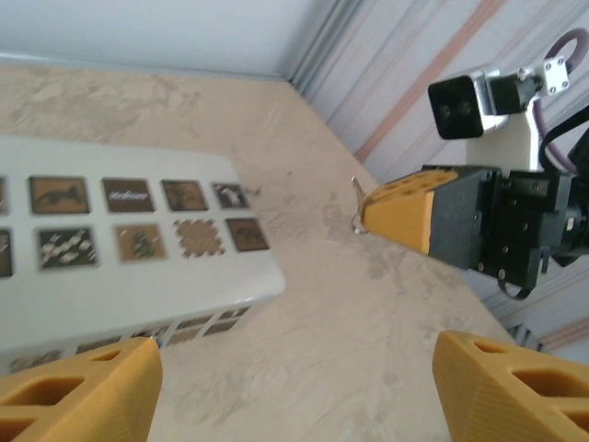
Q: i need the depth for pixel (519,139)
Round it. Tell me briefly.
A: Depth: 9 inches.
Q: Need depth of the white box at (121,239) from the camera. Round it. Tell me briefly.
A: 11 inches from the camera.
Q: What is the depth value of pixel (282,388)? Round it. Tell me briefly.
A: Looks like 14 inches.
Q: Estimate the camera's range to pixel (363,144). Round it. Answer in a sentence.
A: I'd estimate 32 inches.
